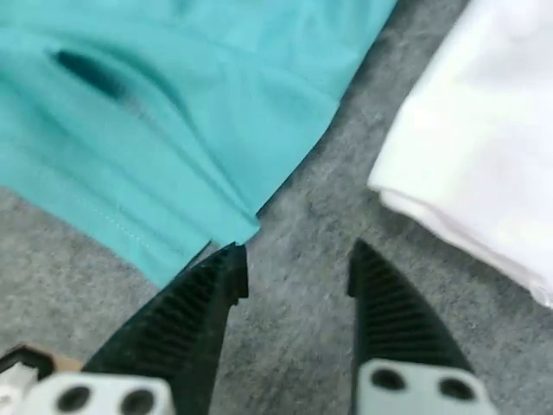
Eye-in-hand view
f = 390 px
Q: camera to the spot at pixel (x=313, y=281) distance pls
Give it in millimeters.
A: 186 mm
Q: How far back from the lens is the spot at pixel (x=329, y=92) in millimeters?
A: 165 mm
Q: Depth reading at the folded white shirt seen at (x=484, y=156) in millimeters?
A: 160 mm
